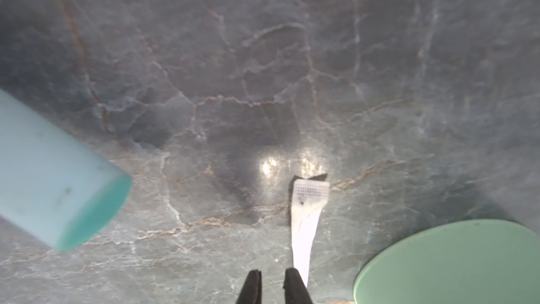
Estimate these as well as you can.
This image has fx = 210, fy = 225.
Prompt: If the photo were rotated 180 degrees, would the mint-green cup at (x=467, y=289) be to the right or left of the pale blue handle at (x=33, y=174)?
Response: left

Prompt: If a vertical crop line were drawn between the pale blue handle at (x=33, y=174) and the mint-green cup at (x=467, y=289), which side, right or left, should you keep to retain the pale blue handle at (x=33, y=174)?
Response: left

